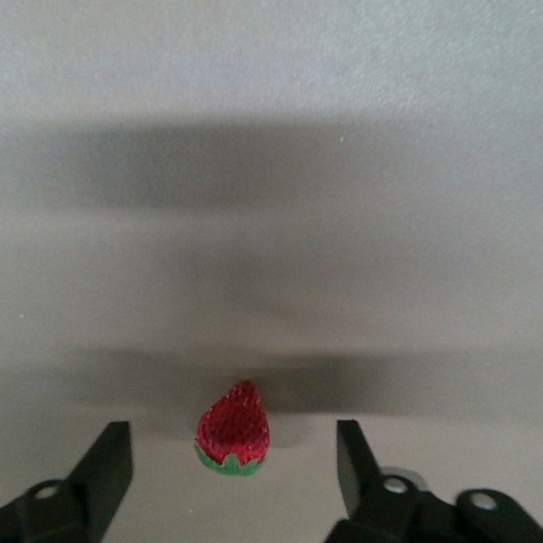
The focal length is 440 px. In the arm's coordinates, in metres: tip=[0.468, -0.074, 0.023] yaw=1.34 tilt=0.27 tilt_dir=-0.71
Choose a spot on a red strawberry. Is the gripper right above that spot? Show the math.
Red strawberry: pixel (233, 434)
Where the gripper would land: (240, 408)
Gap right in the picture: about -0.001 m
Gap up in the picture: about -0.008 m
Picture right, in the arm's axes = (cos(yaw), sin(yaw)) = (cos(1.34), sin(1.34)) = (0.229, 0.973)
Picture up, in the arm's axes = (-sin(yaw), cos(yaw)) = (-0.973, 0.229)
Move = gap right * picture right + gap up * picture up = -0.001 * (0.229, 0.973) + (-0.008) * (-0.973, 0.229) = (0.008, -0.003) m
Goal = tip + move = (0.468, -0.074) + (0.008, -0.003) = (0.476, -0.077) m
Distance to move = sqrt(0.008^2 + (-0.003)^2) = 0.009 m
Lined up (within 0.02 m)? 0.009 < 0.02, so yes
